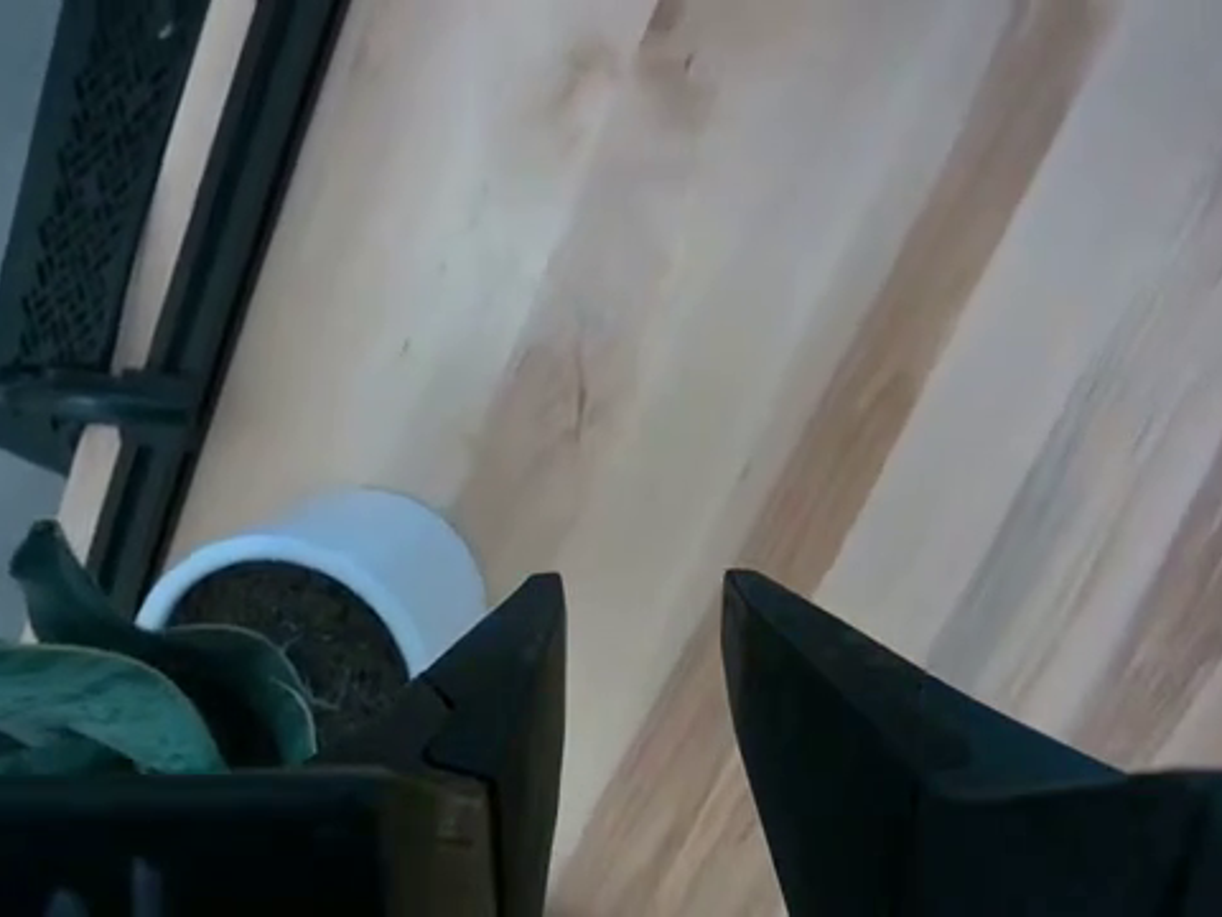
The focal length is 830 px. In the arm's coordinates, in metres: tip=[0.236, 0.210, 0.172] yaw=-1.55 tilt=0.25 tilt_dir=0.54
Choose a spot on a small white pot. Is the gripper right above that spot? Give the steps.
Small white pot: pixel (362, 536)
Where the gripper would land: (664, 455)
Offset right in the image: about -0.094 m
Offset up in the image: about -0.021 m
Image right, in the arm's axes = (cos(yaw), sin(yaw)) = (cos(-1.55), sin(-1.55)) = (0.021, -1.000)
Image up, in the arm's axes = (-sin(yaw), cos(yaw)) = (1.000, 0.021)
Move = offset right * image right + offset up * image up = -0.094 * (0.021, -1.000) + (-0.021) * (1.000, 0.021) = (-0.023, 0.094) m
New position = tip + move = (0.236, 0.210) + (-0.023, 0.094) = (0.213, 0.304) m
Distance to move = sqrt((-0.023)^2 + 0.094^2) = 0.097 m
Lined up (within 0.02 m)? 0.097 >= 0.02, so no
